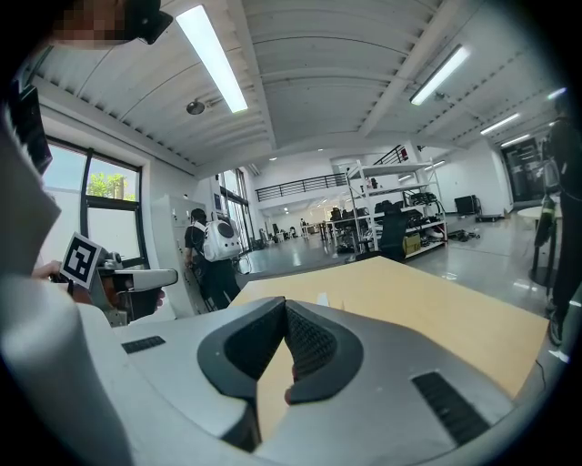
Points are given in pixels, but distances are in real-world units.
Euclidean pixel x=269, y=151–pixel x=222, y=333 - 289.2 cm
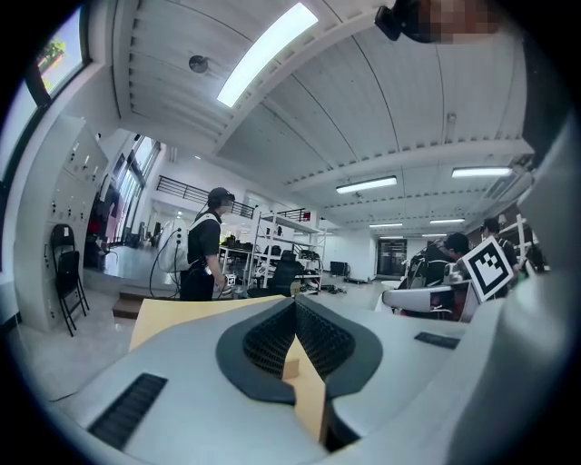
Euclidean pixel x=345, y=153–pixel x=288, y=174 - 134.7 cm
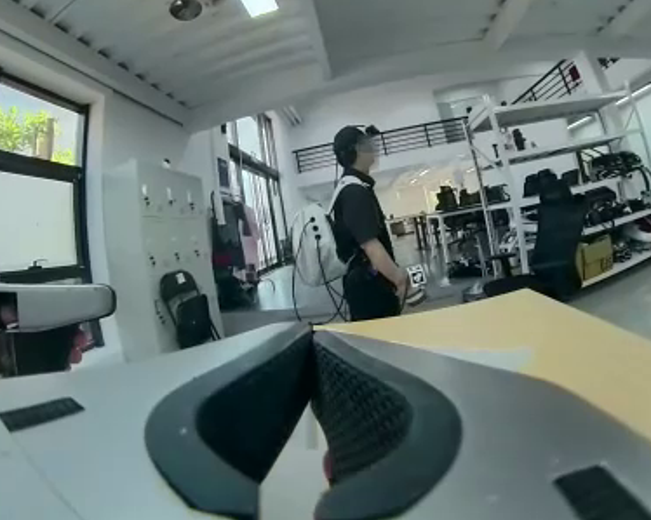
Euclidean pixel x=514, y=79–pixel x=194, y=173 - 734.9 cm
